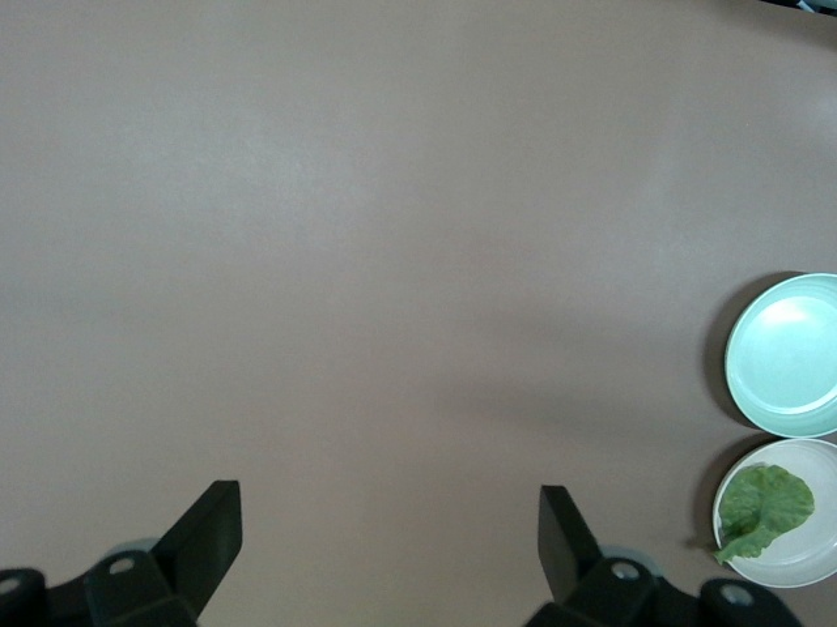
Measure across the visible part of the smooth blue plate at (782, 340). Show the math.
Actual span ≈ 18.6 cm
Endpoints: (781, 282), (781, 435)
Span in the image = 435 - 282 = 153 px
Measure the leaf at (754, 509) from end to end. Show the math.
Actual span ≈ 11.7 cm
Endpoints: (722, 533), (798, 477)
Span in the image = √((798 - 722)² + (533 - 477)²) = 94 px
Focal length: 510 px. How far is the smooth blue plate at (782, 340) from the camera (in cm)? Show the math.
Depth = focal length × actual span / span in the image = 510 × 18.6 / 153 = 62.0 cm
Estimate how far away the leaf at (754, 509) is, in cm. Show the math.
Depth = focal length × actual span / span in the image = 510 × 11.7 / 94 = 63.5 cm
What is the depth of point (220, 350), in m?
0.602
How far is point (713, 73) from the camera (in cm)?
56.7
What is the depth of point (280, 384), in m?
0.609
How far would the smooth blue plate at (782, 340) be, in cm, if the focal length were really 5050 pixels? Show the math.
Depth = focal length × actual span / span in the image = 5050 × 18.6 / 153 = 613.9 cm
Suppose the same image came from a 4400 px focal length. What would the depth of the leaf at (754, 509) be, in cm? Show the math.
Depth = focal length × actual span / span in the image = 4400 × 11.7 / 94 = 547.7 cm
